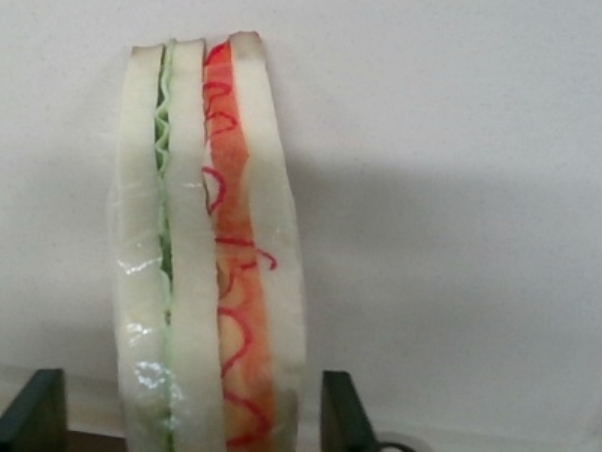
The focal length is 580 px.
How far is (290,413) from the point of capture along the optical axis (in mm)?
153

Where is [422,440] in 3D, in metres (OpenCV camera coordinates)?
(0.053, 0.095, 0.269)

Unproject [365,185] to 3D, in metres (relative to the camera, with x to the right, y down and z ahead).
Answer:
(0.024, -0.016, 0.228)

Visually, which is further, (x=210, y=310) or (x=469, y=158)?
(x=469, y=158)

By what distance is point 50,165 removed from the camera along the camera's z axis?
0.206 metres

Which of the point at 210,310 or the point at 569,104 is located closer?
the point at 210,310

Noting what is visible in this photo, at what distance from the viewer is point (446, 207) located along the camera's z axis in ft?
0.772

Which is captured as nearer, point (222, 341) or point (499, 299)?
point (222, 341)

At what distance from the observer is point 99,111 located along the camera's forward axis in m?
0.203

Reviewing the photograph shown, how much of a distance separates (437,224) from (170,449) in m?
0.138

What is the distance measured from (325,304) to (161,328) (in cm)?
10.4

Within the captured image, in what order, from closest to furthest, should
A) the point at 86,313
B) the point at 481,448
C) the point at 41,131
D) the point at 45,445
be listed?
the point at 45,445 < the point at 41,131 < the point at 86,313 < the point at 481,448

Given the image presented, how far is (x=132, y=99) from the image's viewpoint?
17.9cm

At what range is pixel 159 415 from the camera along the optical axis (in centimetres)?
14.5

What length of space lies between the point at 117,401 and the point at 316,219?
0.365ft

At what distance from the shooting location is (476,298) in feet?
0.819

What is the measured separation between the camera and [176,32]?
199mm

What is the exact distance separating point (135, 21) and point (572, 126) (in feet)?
0.552

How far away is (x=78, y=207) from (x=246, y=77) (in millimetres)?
82

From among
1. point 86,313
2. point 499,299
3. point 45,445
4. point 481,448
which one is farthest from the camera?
point 481,448

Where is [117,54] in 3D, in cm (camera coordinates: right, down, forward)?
(-6.5, -6.1, 19.8)

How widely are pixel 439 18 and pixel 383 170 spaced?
58mm

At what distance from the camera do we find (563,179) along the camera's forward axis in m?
0.239
